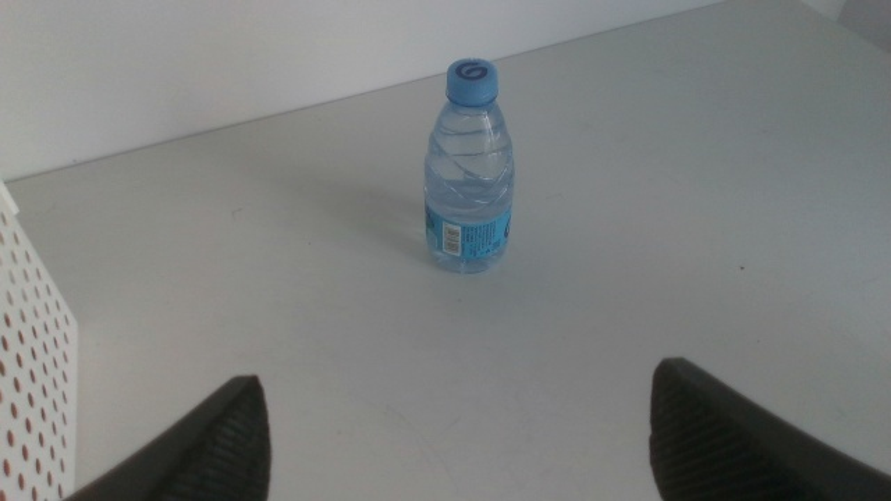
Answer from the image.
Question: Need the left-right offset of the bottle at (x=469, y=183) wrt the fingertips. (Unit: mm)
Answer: right by 13 mm

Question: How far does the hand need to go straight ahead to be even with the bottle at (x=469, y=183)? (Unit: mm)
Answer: about 301 mm

